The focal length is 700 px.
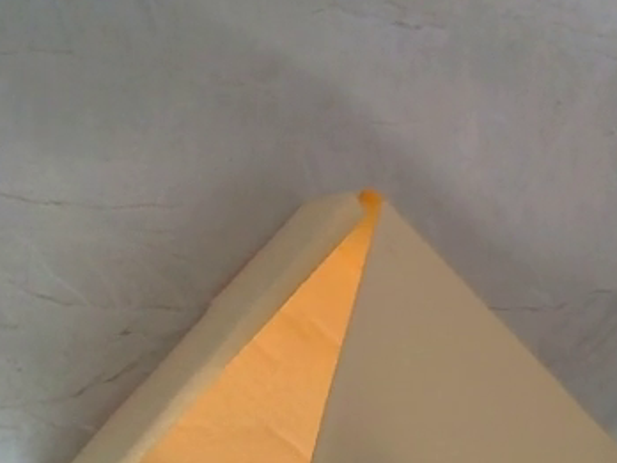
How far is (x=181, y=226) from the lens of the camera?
17.9 cm

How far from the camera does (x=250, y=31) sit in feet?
0.58

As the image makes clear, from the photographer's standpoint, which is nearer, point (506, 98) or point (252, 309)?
point (252, 309)

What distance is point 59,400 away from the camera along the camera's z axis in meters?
0.17

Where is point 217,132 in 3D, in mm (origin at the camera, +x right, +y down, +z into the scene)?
(-23, -25, 178)

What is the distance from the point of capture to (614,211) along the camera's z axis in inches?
8.86

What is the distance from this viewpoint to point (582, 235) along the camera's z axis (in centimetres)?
22.2

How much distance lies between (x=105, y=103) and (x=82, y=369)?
6.5cm

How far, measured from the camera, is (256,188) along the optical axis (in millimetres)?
184

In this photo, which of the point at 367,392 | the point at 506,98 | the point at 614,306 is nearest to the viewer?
the point at 367,392

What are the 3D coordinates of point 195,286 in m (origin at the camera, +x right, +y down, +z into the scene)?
(-0.029, 0.014, 0.182)

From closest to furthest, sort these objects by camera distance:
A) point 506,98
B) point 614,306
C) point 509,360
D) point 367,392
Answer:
point 367,392, point 509,360, point 506,98, point 614,306

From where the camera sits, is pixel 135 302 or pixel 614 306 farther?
pixel 614 306

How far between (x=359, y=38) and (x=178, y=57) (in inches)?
1.91

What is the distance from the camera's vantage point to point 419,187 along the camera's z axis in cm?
20.0

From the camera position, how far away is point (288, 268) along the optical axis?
0.573 feet

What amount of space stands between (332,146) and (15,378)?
0.10 metres

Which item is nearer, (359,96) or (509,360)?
(509,360)

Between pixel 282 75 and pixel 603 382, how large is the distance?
0.500 feet

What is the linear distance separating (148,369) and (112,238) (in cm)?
3.5

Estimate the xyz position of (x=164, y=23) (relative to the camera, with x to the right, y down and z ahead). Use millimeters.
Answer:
(-34, -50, 171)

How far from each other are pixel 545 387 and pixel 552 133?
83mm

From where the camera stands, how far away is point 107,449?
161 mm
